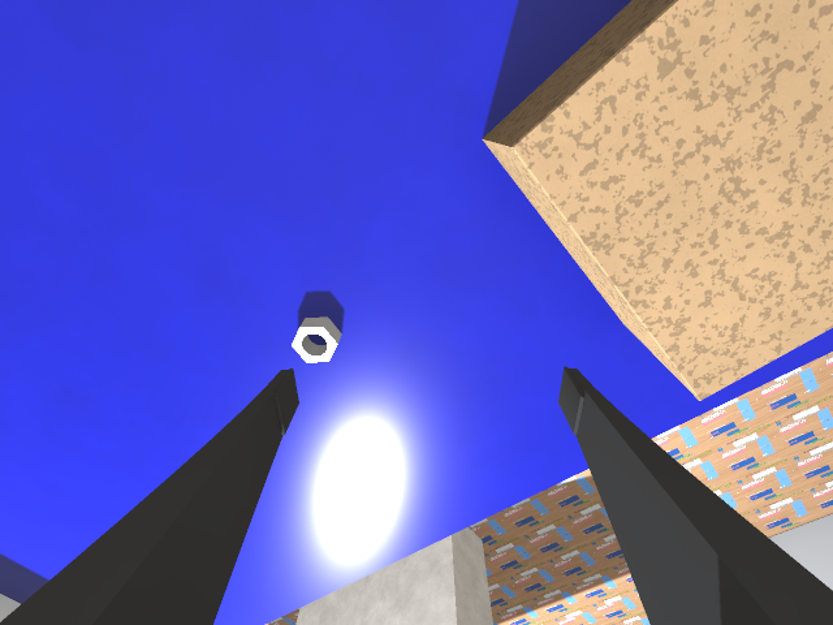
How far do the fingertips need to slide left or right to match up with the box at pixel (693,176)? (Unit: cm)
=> 11.7 centimeters right
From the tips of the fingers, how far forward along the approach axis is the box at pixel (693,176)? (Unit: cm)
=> About 8.2 centimeters
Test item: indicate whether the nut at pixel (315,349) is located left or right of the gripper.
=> Left
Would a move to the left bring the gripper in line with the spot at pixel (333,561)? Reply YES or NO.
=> YES
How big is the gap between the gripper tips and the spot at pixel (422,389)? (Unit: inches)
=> About 9.0 inches
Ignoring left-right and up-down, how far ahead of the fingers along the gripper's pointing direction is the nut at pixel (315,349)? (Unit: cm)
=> About 17.5 centimeters
